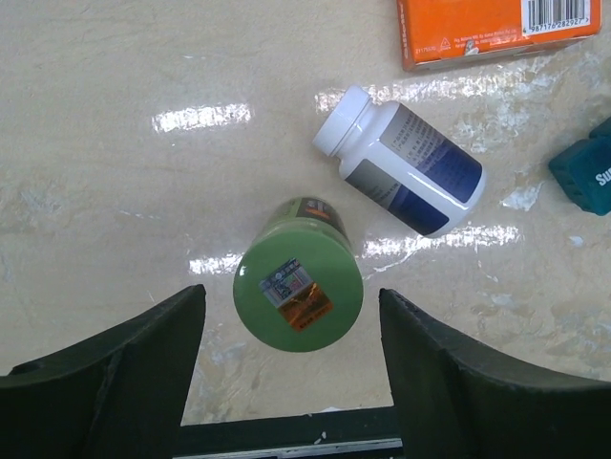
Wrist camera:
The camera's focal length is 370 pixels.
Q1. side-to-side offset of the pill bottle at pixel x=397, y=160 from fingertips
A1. right 5 cm

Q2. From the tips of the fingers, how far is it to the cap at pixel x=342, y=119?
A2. 9 cm

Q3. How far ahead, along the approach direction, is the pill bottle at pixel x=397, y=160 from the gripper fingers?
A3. 7 cm

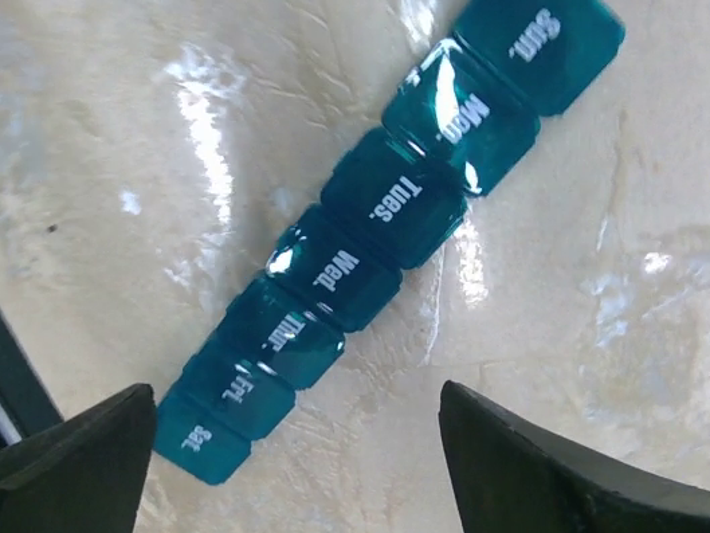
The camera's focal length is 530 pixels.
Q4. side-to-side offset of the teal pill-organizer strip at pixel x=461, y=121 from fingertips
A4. right 5 cm

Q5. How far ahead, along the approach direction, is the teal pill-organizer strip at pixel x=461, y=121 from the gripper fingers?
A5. 6 cm

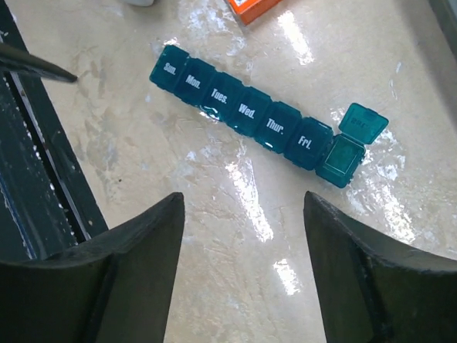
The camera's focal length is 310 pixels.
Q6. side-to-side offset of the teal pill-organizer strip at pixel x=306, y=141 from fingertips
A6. right 5 cm

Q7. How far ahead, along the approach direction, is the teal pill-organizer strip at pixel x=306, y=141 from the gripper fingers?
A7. 9 cm

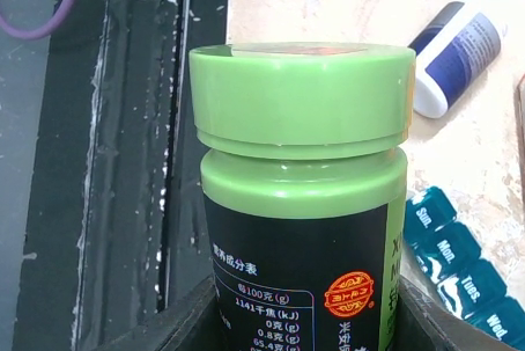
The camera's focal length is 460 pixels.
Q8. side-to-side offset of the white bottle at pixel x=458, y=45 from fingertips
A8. right 9 cm

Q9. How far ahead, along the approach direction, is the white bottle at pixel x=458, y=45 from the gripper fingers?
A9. 20 cm

